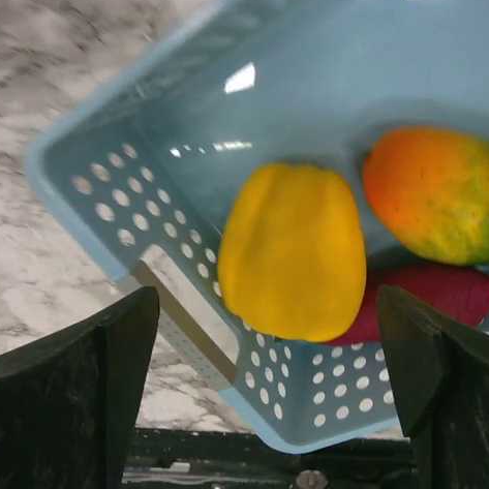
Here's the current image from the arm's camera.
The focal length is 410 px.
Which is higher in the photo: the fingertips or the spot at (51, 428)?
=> The fingertips.
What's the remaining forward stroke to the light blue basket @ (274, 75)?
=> Roughly 123 mm.
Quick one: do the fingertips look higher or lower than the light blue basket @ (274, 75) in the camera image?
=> Lower.
